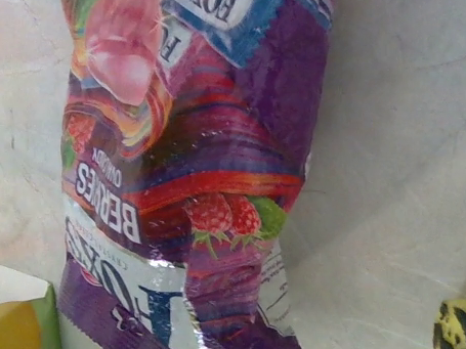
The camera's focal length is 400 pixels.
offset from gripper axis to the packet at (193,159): left by 1.0 centimetres, then up by 3.4 centimetres
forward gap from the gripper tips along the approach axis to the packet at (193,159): 1.7 centimetres
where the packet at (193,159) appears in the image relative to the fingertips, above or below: above
